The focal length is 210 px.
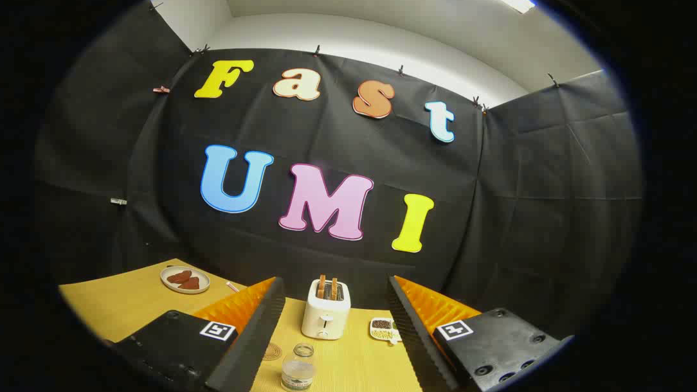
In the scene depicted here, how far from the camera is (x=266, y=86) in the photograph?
32.93 inches

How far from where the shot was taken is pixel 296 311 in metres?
0.56

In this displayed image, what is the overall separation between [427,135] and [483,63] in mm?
1172

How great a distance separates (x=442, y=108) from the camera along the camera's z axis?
94.9 cm

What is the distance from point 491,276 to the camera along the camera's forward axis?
0.76m

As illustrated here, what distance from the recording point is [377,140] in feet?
2.88

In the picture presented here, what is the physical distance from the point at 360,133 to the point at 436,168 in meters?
0.40

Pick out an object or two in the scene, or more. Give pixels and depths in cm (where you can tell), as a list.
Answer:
- small tray [384, 329]: 49.6 cm
- small clear glass vessel [298, 367]
- toaster [326, 308]: 45.7 cm
- table [114, 301]
- round coaster [272, 351]

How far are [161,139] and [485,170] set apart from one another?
173.3 centimetres

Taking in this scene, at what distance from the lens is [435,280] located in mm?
875

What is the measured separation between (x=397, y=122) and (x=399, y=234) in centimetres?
57.7

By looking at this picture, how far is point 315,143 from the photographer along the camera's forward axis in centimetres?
83.8

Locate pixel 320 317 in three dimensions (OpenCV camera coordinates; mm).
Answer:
(-65, 348, 442)

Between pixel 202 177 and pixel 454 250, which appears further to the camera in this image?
pixel 454 250

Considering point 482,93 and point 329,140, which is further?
point 482,93

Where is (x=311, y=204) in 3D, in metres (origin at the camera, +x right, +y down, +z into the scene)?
(-0.143, 0.039, 0.810)

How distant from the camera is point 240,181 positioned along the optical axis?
785 millimetres

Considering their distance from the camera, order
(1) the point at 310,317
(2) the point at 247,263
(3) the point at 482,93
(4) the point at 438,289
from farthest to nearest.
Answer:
(3) the point at 482,93 → (4) the point at 438,289 → (2) the point at 247,263 → (1) the point at 310,317
